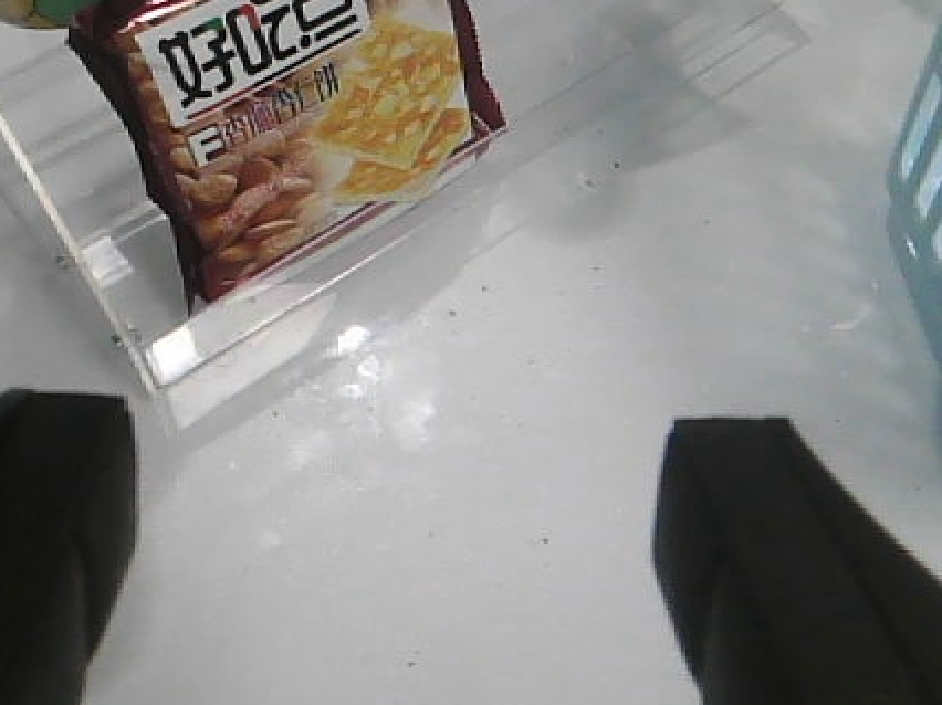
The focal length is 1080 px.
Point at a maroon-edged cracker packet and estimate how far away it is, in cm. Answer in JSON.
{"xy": [295, 85], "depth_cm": 37.4}
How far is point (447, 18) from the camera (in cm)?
40.4
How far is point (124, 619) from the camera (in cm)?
35.2
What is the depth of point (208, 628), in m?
0.350
